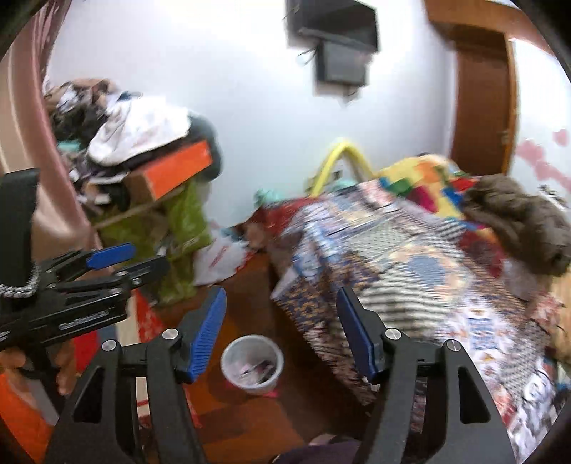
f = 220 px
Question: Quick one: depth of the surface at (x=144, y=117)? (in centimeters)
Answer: 56.6 cm

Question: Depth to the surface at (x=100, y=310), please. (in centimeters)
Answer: 9.4 cm

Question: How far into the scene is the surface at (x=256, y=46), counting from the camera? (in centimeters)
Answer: 87.8 cm

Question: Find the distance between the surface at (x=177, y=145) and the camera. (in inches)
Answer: 27.3 in

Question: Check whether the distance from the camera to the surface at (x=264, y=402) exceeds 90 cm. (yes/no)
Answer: No

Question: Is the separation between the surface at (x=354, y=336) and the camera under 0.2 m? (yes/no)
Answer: Yes

